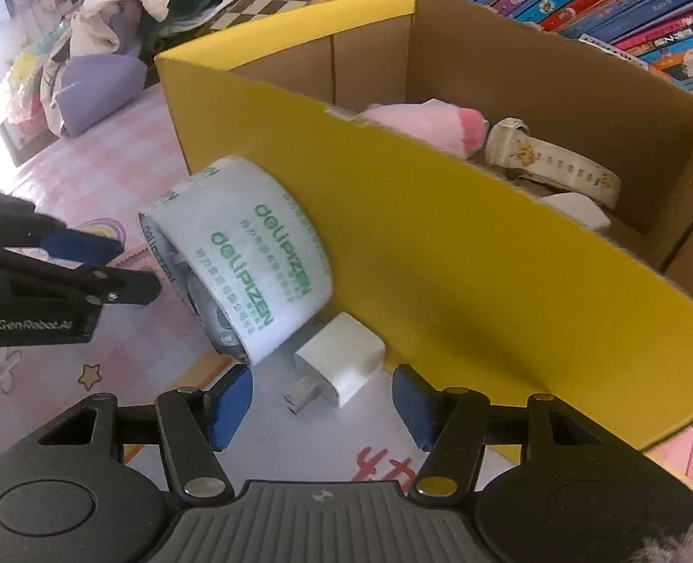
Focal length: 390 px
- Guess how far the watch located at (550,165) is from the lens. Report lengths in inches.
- 8 in.
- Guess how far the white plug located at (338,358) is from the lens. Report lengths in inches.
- 6 in.
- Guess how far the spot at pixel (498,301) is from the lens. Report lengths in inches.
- 4 in.
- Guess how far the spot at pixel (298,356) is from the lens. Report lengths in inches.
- 6 in.
